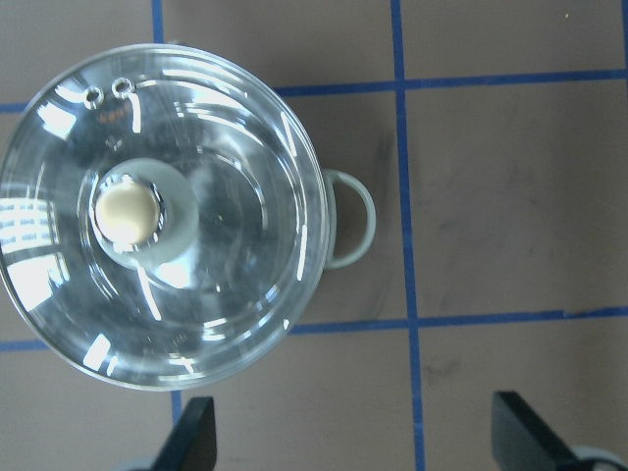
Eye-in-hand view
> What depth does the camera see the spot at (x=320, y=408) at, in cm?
45.8
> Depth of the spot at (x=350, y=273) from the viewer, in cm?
45.7
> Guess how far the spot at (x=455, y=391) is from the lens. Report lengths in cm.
45.8
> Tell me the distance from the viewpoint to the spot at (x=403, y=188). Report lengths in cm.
45.5
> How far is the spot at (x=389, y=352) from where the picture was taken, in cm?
45.8
